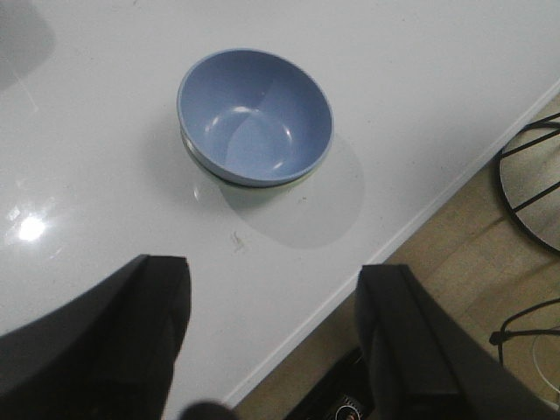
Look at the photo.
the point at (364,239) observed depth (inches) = 15.7
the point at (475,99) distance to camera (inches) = 18.9
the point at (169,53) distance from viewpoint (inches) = 18.6
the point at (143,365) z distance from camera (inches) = 3.1
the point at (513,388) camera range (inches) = 2.8
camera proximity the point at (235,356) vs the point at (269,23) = point at (235,356)
